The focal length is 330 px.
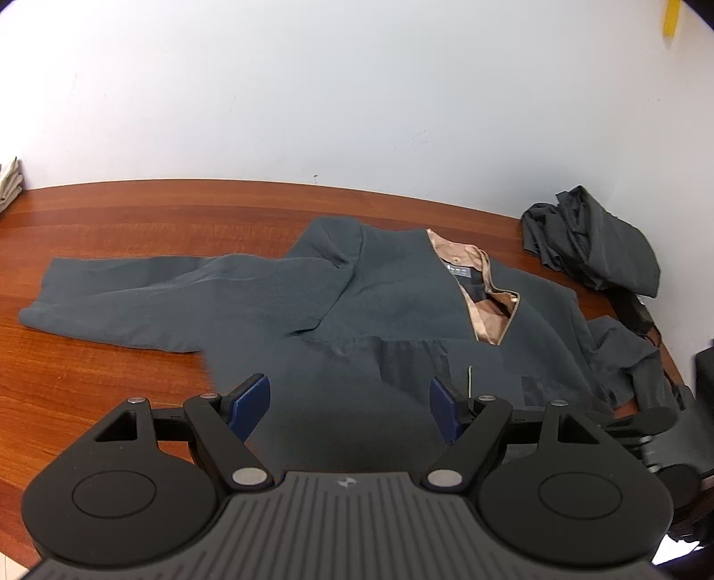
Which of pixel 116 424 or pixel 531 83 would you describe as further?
pixel 531 83

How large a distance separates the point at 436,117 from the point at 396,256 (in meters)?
0.32

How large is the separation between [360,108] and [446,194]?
27.3cm

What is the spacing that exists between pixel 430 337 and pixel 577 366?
8.90 inches

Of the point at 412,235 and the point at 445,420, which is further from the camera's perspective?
the point at 412,235

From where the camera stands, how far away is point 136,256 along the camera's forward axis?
1.351 feet

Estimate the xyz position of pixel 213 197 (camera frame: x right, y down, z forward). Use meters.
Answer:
(-0.242, -0.193, 0.545)

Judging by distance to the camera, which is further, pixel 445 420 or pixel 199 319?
pixel 199 319

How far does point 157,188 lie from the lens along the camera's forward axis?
0.54 m

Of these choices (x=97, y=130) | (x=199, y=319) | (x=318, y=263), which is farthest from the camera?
(x=97, y=130)

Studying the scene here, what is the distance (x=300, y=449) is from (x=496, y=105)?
677 mm

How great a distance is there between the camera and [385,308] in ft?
1.31

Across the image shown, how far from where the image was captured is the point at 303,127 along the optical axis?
0.55m

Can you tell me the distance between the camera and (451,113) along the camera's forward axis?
0.55 m

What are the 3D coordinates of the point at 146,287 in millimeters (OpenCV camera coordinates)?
(-248, -21, 357)

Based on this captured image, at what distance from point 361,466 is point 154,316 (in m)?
0.27

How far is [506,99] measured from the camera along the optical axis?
1.696 feet

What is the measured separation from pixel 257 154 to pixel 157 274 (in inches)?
12.89

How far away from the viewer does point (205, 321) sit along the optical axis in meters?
0.33

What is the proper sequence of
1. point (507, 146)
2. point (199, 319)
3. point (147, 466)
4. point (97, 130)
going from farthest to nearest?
1. point (507, 146)
2. point (97, 130)
3. point (199, 319)
4. point (147, 466)

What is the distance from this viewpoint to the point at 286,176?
2.030 feet

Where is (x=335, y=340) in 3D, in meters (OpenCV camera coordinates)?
(-0.012, 0.039, 0.359)

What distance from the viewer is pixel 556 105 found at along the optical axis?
1.694ft
